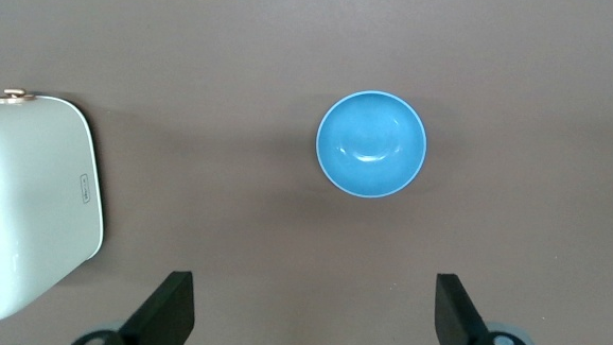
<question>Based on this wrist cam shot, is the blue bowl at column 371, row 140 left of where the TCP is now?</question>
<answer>no</answer>
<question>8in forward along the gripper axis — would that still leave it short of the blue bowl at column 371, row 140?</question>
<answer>yes</answer>
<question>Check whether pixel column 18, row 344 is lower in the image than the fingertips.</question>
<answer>yes</answer>
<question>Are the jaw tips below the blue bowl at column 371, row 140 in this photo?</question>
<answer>yes</answer>
